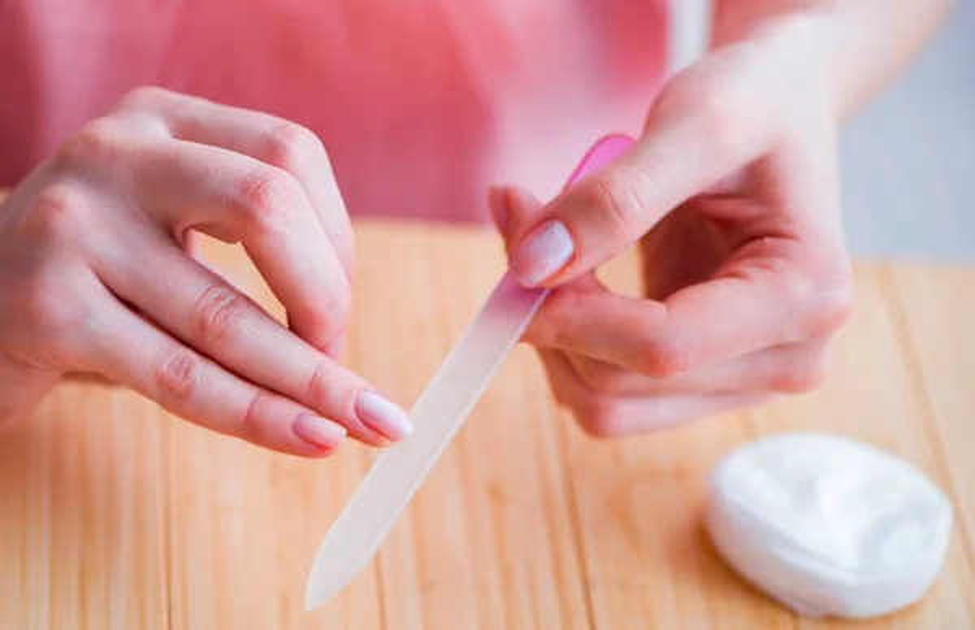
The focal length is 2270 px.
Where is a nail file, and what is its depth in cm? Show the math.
Location: (433, 421)
Edge pixels: (306, 609), (621, 138)
Span in pixels = sqrt((621 - 306)^2 + (609 - 138)^2) = 567 px
True span ≈ 13.0 cm
Depth = focal length * true span / span in pixels = 2270 * 13.0 / 567 = 52.0 cm
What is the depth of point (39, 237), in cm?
52.2
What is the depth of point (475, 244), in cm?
63.2
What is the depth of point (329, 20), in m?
0.66
